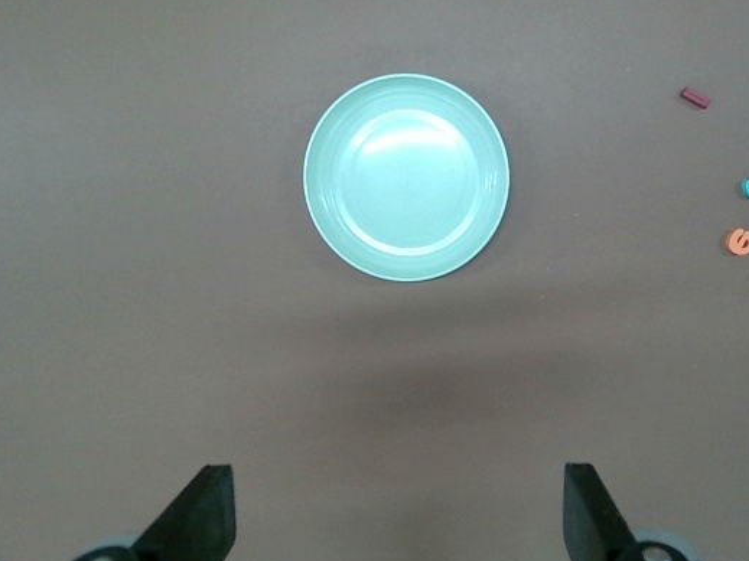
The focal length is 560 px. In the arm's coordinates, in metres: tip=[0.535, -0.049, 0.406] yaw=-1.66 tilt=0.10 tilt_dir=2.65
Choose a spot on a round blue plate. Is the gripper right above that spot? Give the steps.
Round blue plate: at (407, 160)
Going straight down, the gripper lands at: (442, 254)
Offset right in the image ≈ -0.033 m
Offset up in the image ≈ 0.092 m
Image right, in the arm's axes = (cos(yaw), sin(yaw)) = (cos(-1.66), sin(-1.66)) = (-0.089, -0.996)
Image up, in the arm's axes = (-sin(yaw), cos(yaw)) = (0.996, -0.089)
Move = offset right × image right + offset up × image up = -0.033 × (-0.089, -0.996) + 0.092 × (0.996, -0.089) = (0.095, 0.025) m
New position = tip + move = (0.535, -0.049) + (0.095, 0.025) = (0.630, -0.024) m
Length of the move = √(0.095² + 0.025²) = 0.098 m
Lined up (within 0.02 m)? 0.098 ≥ 0.02, so no
